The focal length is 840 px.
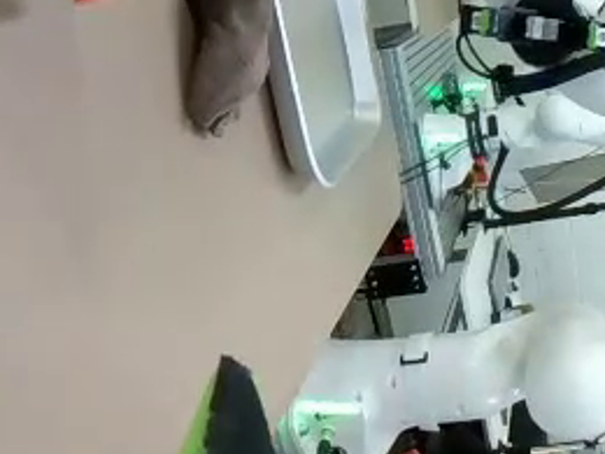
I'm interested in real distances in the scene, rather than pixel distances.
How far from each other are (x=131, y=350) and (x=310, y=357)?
11.46 inches

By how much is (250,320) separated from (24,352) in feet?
0.859

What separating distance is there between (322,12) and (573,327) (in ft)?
1.527

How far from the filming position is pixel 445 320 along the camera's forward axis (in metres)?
2.339

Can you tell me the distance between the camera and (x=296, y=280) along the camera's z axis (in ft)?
2.380

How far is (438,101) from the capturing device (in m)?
2.269

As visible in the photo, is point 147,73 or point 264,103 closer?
point 147,73

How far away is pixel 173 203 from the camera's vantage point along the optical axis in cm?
53.0

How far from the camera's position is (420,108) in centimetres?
213.8

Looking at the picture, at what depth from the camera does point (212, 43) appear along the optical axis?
0.567 m

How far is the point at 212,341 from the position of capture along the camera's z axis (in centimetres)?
55.9

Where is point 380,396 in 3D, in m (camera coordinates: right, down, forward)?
(0.088, 0.203, 0.989)

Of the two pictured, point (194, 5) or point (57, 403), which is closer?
point (57, 403)

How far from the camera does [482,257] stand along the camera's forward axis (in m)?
2.547

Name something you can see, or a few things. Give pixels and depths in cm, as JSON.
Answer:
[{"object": "cloth", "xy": [219, 5], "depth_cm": 56.9}]

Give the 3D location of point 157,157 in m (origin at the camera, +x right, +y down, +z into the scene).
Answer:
(-0.091, -0.042, 0.515)

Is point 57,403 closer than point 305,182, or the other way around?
point 57,403

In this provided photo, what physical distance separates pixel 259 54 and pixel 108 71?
0.546ft
